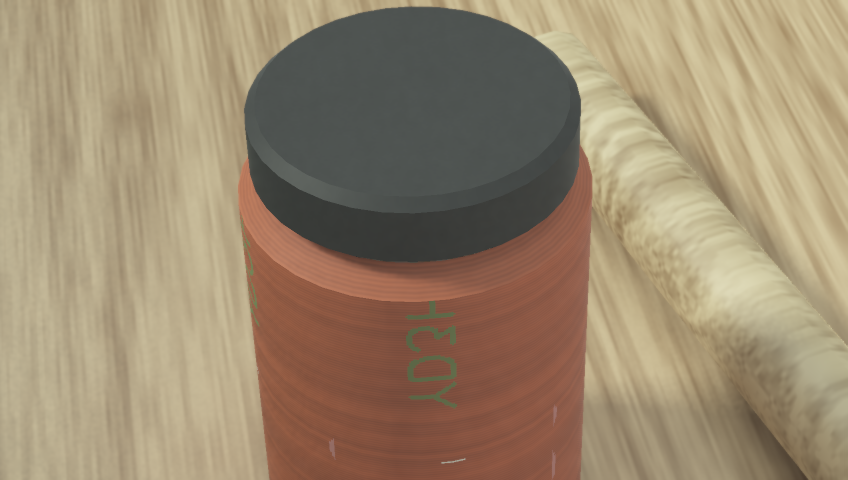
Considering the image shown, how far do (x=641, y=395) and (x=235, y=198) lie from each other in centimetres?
12.3

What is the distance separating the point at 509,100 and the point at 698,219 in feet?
0.384

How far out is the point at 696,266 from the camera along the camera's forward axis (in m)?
0.448

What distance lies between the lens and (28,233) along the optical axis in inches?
19.60

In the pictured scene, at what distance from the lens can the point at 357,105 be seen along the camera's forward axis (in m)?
0.352

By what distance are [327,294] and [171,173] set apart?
0.583 feet

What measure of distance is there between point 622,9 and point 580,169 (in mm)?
211

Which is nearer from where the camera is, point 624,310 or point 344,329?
point 344,329

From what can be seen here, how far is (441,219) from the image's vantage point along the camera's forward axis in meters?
0.334

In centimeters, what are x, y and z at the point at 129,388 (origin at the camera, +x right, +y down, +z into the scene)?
(-6.8, 3.4, 45.5)

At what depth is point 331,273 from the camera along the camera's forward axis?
345 millimetres

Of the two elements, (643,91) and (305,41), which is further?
(643,91)

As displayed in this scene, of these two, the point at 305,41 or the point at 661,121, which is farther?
the point at 661,121

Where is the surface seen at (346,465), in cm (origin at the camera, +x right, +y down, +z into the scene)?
(-1.5, 4.3, 37.4)

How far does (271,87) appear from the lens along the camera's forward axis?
0.357 meters

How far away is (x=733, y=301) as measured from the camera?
0.438m

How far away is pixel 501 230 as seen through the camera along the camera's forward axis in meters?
0.340
